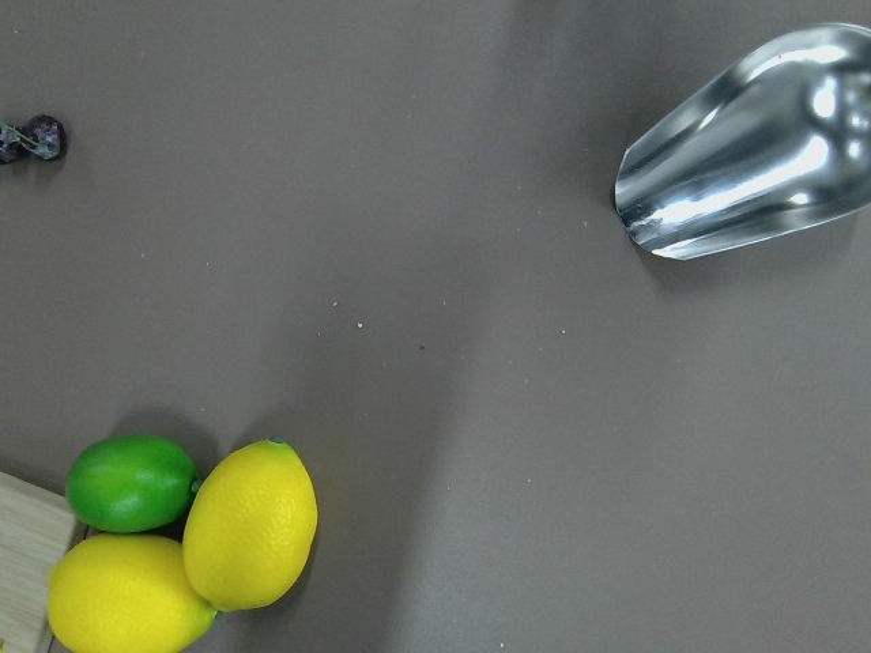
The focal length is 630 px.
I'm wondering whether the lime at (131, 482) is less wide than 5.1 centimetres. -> Nope.
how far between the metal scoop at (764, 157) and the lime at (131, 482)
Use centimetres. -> About 37.7 centimetres.
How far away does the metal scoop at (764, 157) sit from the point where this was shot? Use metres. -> About 0.332 metres.
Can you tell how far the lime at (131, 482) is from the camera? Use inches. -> About 13.2 inches.
